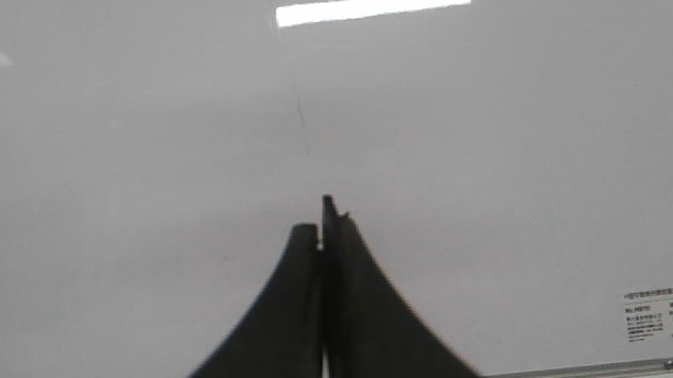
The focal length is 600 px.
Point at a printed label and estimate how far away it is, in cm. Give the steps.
Pixel: (663, 316)
Edges: (665, 288), (670, 337)
Apparent size = sqrt((670 - 665)^2 + (337 - 288)^2) = 49 px
Real size: about 2.6 cm
Distance = focal length * real size / apparent size = 600 * 2.6 / 49 = 31.8 cm
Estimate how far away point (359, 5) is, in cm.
30.5
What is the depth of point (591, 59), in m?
0.30
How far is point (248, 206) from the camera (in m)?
0.32
